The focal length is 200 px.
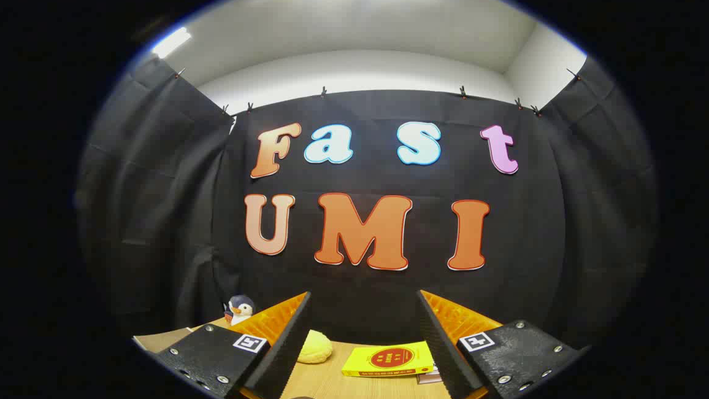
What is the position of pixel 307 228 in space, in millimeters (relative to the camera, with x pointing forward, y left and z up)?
(837, 202, -140)

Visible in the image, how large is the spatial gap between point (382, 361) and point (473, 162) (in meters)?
0.918

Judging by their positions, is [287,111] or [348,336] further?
[287,111]

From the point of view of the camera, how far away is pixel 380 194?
79.9cm

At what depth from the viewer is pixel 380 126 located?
88.9 cm

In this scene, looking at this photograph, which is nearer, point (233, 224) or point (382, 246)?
point (382, 246)

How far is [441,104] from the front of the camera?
85.1 centimetres

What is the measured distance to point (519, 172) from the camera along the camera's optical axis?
26.67 inches

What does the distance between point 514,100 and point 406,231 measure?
1.166m

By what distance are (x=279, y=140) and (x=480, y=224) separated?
43.56 inches

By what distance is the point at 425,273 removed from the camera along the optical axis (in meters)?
0.678

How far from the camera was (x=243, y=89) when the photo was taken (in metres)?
1.337

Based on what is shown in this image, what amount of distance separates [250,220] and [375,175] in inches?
26.61

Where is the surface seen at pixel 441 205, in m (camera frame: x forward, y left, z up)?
(0.731, -0.336, -0.023)

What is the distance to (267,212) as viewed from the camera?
923 millimetres

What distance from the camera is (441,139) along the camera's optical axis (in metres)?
0.802

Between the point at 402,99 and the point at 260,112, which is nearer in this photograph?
the point at 402,99

